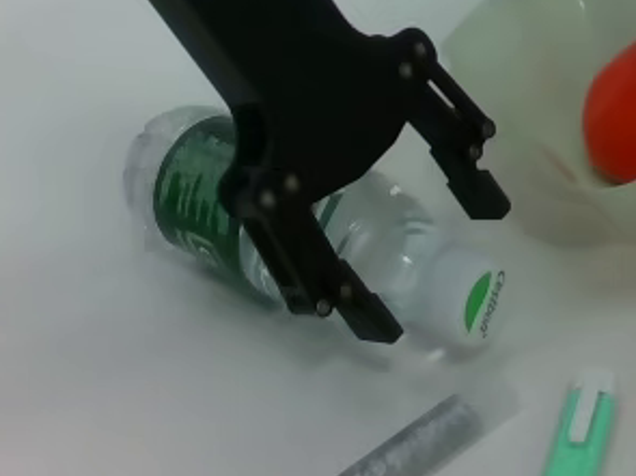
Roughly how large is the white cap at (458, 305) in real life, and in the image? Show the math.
True size ≈ 3.3 cm
Endpoints: (450, 346), (471, 251)
Size in pixels = sqrt((471 - 450)^2 + (346 - 251)^2) = 97 px
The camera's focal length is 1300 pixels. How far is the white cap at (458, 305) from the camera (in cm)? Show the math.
Distance from the camera = focal length * true size / size in pixels = 1300 * 3.3 / 97 = 44.2 cm
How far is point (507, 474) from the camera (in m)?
0.416
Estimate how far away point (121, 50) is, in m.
0.737
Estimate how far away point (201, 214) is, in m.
0.503
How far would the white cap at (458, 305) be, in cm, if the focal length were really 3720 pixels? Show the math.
Distance from the camera = focal length * true size / size in pixels = 3720 * 3.3 / 97 = 126.6 cm
